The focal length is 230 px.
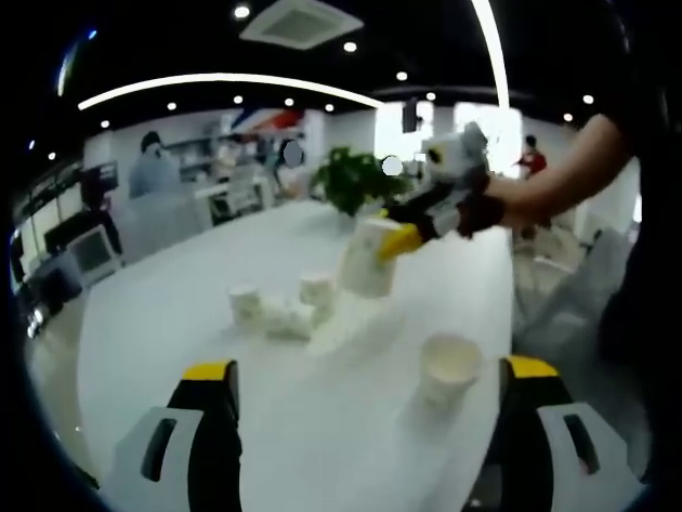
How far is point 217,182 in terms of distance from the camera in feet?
13.98

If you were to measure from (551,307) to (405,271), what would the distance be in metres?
0.36

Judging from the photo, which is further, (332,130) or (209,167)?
(332,130)

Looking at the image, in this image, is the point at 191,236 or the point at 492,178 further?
the point at 191,236

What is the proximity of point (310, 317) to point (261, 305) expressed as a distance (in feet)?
0.27

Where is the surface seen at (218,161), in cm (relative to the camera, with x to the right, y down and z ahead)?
(-262.3, -197.5, 406.5)

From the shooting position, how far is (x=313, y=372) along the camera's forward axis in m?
0.30

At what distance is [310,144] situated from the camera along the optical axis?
5.72m

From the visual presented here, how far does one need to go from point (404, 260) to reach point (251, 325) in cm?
42.9

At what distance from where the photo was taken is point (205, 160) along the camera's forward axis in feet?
12.97

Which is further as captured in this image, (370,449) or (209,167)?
(209,167)

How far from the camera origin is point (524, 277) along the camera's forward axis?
166.6 centimetres

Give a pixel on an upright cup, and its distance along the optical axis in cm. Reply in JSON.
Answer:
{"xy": [446, 365], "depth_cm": 19.5}

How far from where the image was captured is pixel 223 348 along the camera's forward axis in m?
0.34

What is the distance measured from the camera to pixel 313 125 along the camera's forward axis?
5.64m

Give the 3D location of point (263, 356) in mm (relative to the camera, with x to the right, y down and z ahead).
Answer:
(-127, 158, 329)

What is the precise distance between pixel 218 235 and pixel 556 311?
111.8 centimetres

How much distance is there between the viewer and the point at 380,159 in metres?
0.79
